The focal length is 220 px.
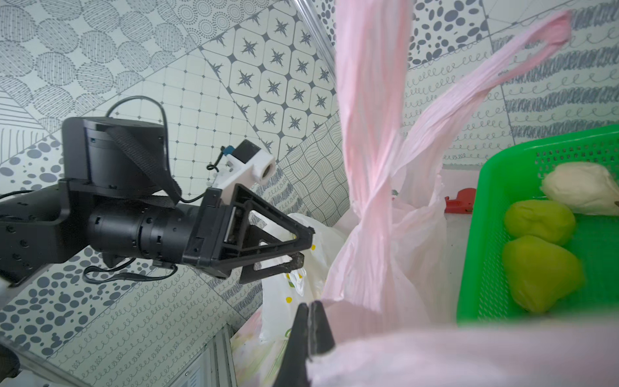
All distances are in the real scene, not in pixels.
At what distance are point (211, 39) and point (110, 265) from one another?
1.804 feet

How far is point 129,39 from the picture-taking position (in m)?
0.473

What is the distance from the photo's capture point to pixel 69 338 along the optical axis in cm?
49.9

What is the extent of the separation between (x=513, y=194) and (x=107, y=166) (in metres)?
0.576

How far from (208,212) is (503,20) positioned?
53.0 centimetres

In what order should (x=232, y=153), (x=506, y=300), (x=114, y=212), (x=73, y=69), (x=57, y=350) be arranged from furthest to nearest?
(x=57, y=350), (x=73, y=69), (x=506, y=300), (x=232, y=153), (x=114, y=212)

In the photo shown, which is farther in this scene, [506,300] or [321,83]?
[321,83]

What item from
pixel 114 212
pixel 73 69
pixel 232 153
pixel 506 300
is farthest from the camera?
pixel 73 69

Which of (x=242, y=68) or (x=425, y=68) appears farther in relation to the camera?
(x=242, y=68)

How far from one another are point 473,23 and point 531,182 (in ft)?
0.937

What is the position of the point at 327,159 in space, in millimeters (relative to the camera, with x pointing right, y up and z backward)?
(61, 108, -740)

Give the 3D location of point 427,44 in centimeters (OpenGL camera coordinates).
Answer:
(25.4, 30.1, -47.3)

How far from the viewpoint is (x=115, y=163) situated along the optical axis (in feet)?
0.602

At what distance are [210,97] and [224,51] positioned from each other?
0.383 ft

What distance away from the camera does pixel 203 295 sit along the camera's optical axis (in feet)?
2.019

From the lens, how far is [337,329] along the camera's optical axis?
0.123m

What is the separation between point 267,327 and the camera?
0.443 meters

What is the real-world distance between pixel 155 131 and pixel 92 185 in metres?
0.067

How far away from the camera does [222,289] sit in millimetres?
636

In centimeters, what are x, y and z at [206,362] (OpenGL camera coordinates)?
(-27.2, -41.4, -58.1)

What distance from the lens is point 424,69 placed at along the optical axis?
0.512m

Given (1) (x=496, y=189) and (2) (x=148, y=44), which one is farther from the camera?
(2) (x=148, y=44)

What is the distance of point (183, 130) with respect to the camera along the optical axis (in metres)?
0.541
